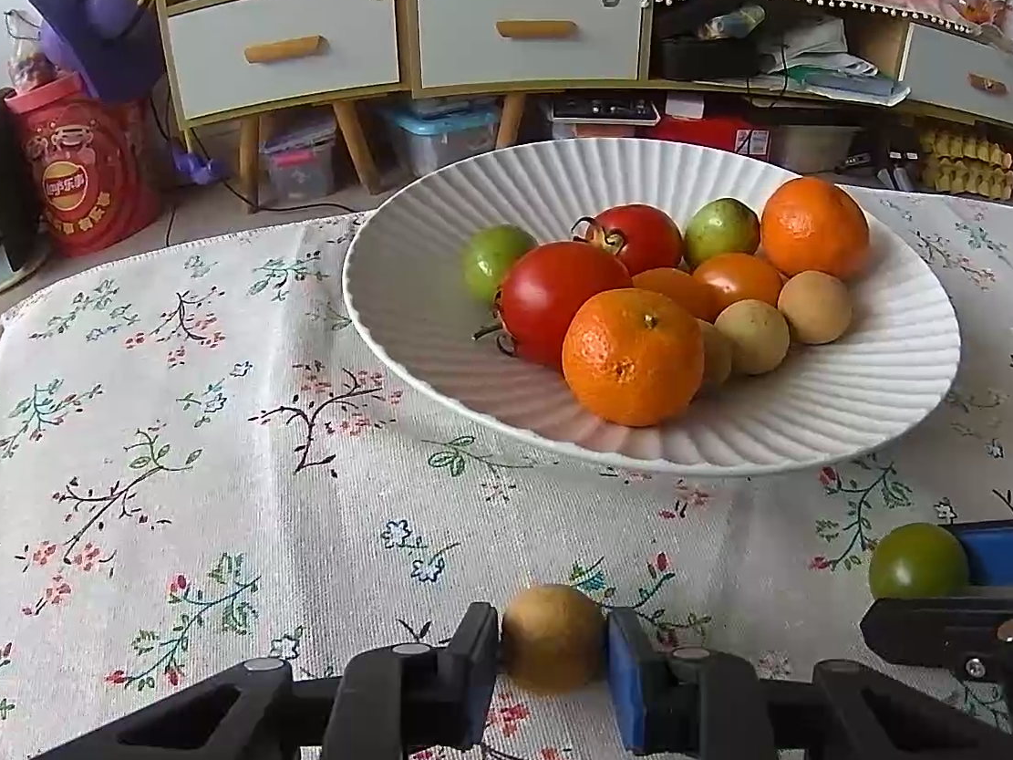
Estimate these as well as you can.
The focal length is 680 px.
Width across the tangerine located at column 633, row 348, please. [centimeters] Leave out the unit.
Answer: 3.6
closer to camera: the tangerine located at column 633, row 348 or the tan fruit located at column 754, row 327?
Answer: tangerine
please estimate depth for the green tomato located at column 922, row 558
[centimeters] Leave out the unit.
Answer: 14.7
